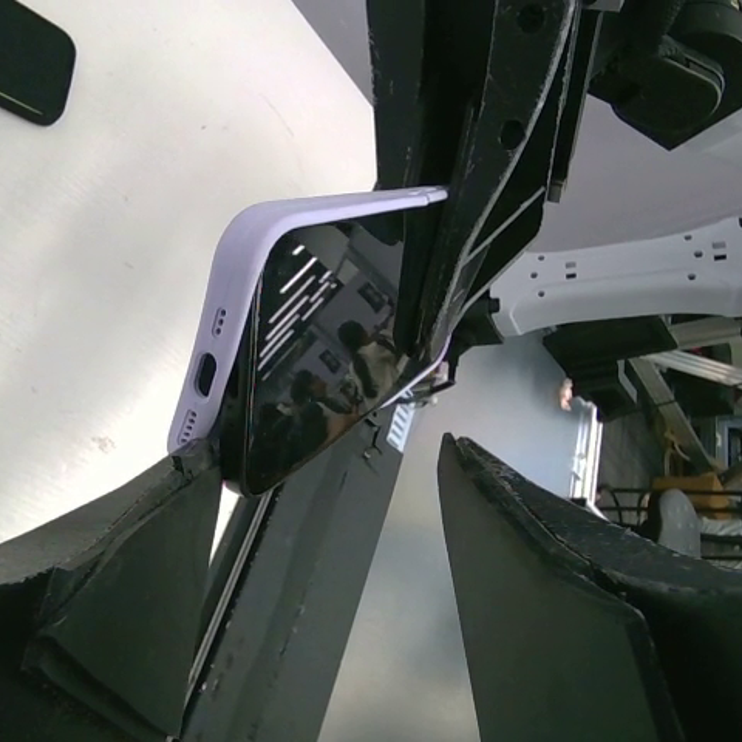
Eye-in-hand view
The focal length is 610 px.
I'd like the distance from the camera to the phone @ [294, 359]. Answer in a sentence. I'd say 15.8 centimetres.
Which direction and how far sideways to align the fingertips with the phone @ [294, 359]? Tell me briefly. About 1.0 centimetres left, I think.
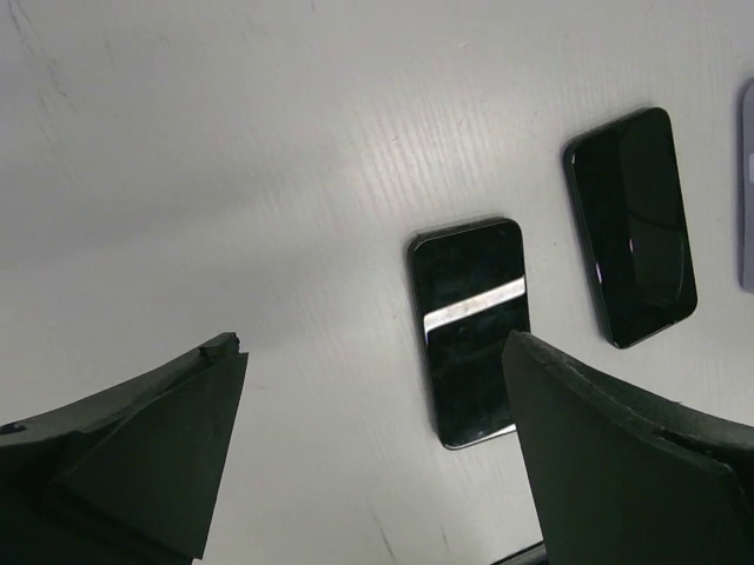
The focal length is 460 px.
I'd like the distance from the camera to the phone @ [621, 167]. Answer in a sentence. I'd say 27.0 centimetres.
Which direction and how far sideways to align the fingertips with the phone @ [621, 167]? Tell me briefly. About 14.2 centimetres right, I think.
